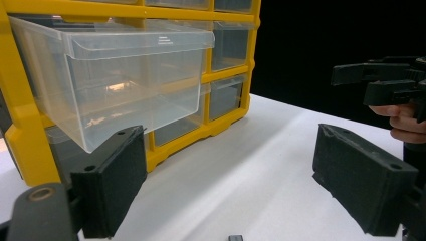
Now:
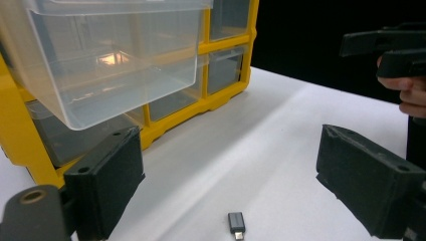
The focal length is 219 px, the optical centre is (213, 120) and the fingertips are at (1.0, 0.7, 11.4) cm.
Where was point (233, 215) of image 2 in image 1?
[234, 238]
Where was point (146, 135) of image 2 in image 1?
[150, 158]
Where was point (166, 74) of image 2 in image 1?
[171, 102]
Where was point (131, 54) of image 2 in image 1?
[139, 84]
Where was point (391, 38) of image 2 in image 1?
[376, 70]
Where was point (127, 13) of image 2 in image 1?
[139, 55]
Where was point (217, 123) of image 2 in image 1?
[218, 147]
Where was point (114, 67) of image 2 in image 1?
[124, 96]
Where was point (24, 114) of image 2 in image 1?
[43, 139]
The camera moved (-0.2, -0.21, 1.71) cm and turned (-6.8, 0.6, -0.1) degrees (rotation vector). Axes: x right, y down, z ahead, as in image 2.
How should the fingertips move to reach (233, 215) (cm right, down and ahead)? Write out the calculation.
Same point in image 1: (234, 238)
Lens distortion: small, but there's too little parallax to triangulate reliably
Estimated depth ~ 21.5 cm
Right of the camera = (x - centre x) * depth / focal length = (233 - 213) * 21.5 / 219 = 2.0 cm
Down from the camera = (y - centre y) * depth / focal length = (215 - 120) * 21.5 / 219 = 9.3 cm
Offset = (right, down, depth) - fingertips = (2.0, 9.3, 21.5) - (1.0, 0.7, 11.4) = (1.0, 8.6, 10.1) cm
Between the fingers? no
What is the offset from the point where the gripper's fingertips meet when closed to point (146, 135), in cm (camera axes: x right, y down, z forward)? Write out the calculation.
Same point in image 1: (150, 158)
Lens distortion: small
Without the rotation = (150, 158) rotated by (6.8, -0.6, 0.1) degrees = (148, 132)
Parallax in y = 132 - 135 = -3 px, too small to triangulate
Estimated depth ~ 29.2 cm
Right of the camera = (x - centre x) * depth / focal length = (146 - 213) * 29.2 / 219 = -8.9 cm
Down from the camera = (y - centre y) * depth / focal length = (135 - 120) * 29.2 / 219 = 2.0 cm
Offset = (right, down, depth) - fingertips = (-8.9, 2.0, 29.2) - (1.0, 0.7, 11.4) = (-9.9, 1.3, 17.8) cm
Between the fingers? no
